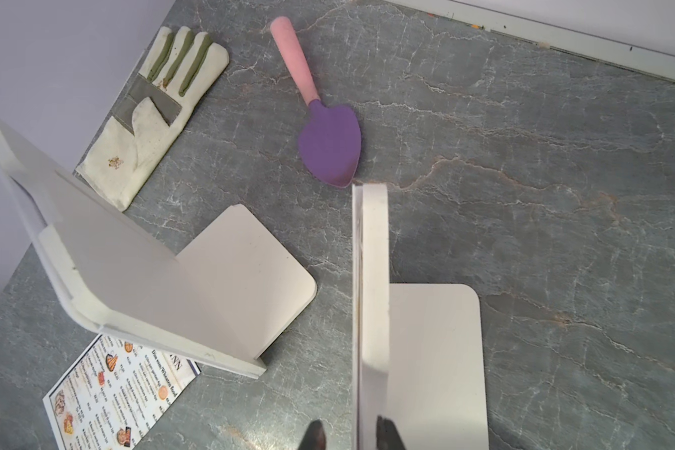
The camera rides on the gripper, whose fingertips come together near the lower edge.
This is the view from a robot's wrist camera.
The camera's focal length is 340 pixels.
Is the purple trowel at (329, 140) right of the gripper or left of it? left
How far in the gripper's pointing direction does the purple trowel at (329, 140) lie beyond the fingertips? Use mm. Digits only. 312
